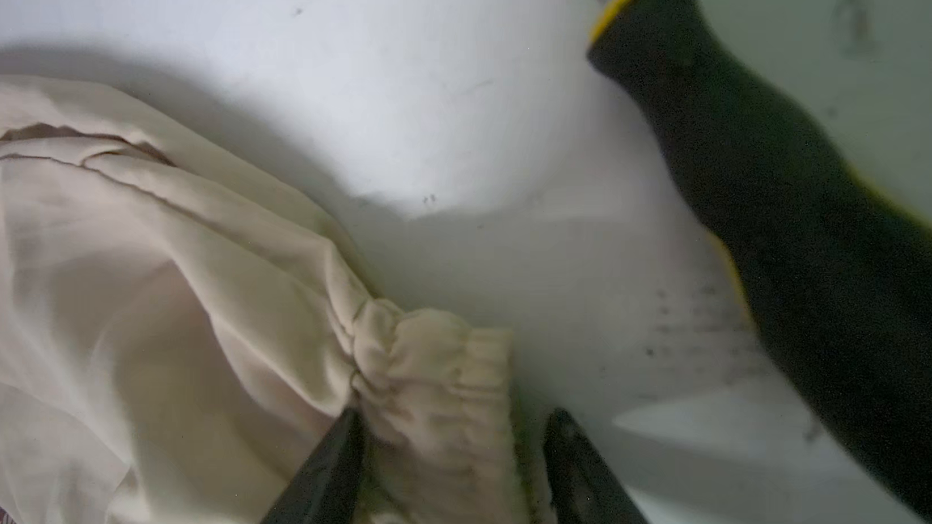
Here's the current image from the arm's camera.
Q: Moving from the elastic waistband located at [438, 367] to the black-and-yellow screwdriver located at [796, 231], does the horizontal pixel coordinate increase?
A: yes
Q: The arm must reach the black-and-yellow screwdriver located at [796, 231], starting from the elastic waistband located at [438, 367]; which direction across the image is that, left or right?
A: right
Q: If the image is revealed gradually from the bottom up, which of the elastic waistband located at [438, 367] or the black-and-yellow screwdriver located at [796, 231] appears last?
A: the black-and-yellow screwdriver
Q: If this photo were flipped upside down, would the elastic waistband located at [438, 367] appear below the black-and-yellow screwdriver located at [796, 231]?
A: no
